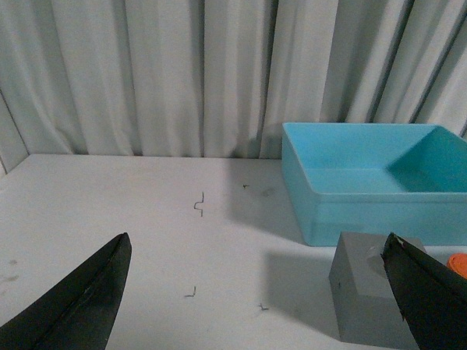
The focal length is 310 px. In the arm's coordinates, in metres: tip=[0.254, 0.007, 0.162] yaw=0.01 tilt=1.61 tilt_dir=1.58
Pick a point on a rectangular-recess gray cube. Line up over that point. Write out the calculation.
Rectangular-recess gray cube: at (353, 301)
Spot straight below the gripper: below the picture
Gap right in the picture ~ 0.126 m
Gap up in the picture ~ 0.130 m
Picture right, in the arm's axes = (cos(yaw), sin(yaw)) = (cos(0.01), sin(0.01)) = (1.000, 0.010)
Picture up, in the arm's axes = (-sin(yaw), cos(yaw)) = (-0.010, 1.000)
Move = gap right * picture right + gap up * picture up = 0.126 * (1.000, 0.010) + 0.130 * (-0.010, 1.000) = (0.125, 0.131) m
Target = tip + move = (0.254, 0.007) + (0.125, 0.131) = (0.379, 0.138) m
Distance to move = sqrt(0.125**2 + 0.131**2) = 0.181 m
Lined up before moving (within 0.02 m)? 0.181 >= 0.02, so no
